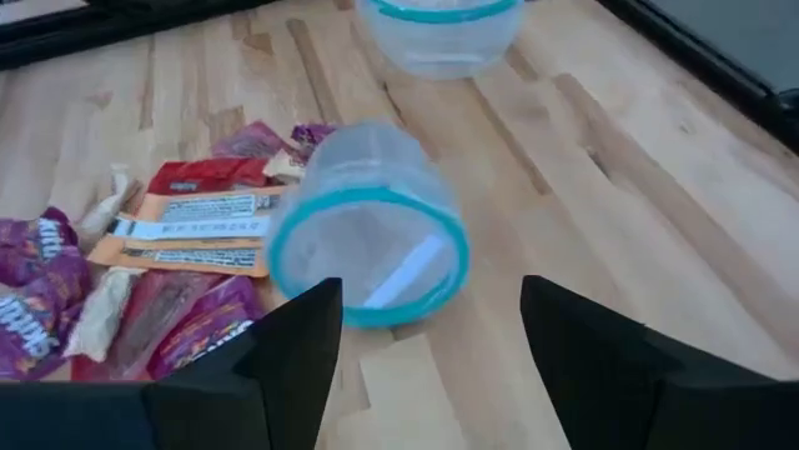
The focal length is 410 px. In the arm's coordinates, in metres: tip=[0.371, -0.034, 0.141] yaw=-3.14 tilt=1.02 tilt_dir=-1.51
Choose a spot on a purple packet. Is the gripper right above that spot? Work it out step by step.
Purple packet: pixel (229, 308)
Going straight down, the gripper lands at: (436, 421)
Error right in the picture ~ -0.134 m
Error up in the picture ~ 0.068 m
Picture right, in the arm's axes = (cos(yaw), sin(yaw)) = (cos(-3.14), sin(-3.14)) = (-1.000, -0.002)
Picture up, in the arm's axes = (-sin(yaw), cos(yaw)) = (0.002, -1.000)
Move = error right * picture right + error up * picture up = -0.134 * (-1.000, -0.002) + 0.068 * (0.002, -1.000) = (0.134, -0.068) m
New position = tip + move = (0.371, -0.034) + (0.134, -0.068) = (0.505, -0.102) m
Length of the move = sqrt(0.134**2 + (-0.068)**2) = 0.150 m
Lined up (within 0.02 m)? 0.150 >= 0.02, so no
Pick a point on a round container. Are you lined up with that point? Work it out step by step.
Round container: pixel (445, 41)
Going straight down, the gripper lands at: (436, 421)
Error right in the picture ~ 0.025 m
Error up in the picture ~ 0.293 m
Picture right, in the arm's axes = (cos(yaw), sin(yaw)) = (cos(-3.14), sin(-3.14)) = (-1.000, -0.002)
Picture up, in the arm's axes = (-sin(yaw), cos(yaw)) = (0.002, -1.000)
Move = error right * picture right + error up * picture up = 0.025 * (-1.000, -0.002) + 0.293 * (0.002, -1.000) = (-0.024, -0.293) m
New position = tip + move = (0.371, -0.034) + (-0.024, -0.293) = (0.347, -0.327) m
Length of the move = sqrt((-0.024)**2 + (-0.293)**2) = 0.294 m
Lined up (within 0.02 m)? 0.294 >= 0.02, so no
